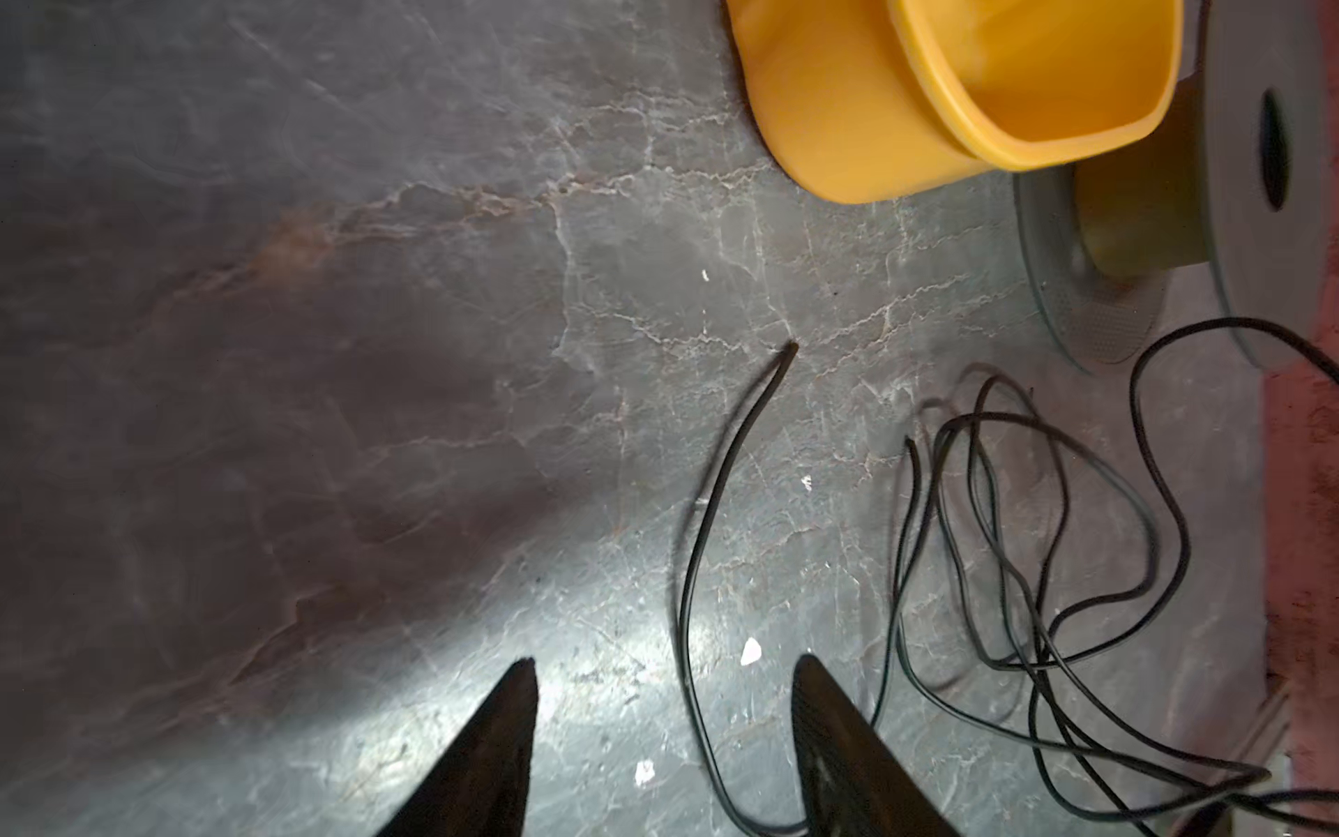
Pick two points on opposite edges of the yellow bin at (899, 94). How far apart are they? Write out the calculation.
Physical size ≈ 14.5 cm
Edge pixels: (750, 101), (1169, 101)
Size in the image = 1169 − 750 = 419 px
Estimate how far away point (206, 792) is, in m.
0.099
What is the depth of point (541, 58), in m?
0.129
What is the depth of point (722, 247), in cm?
15.7
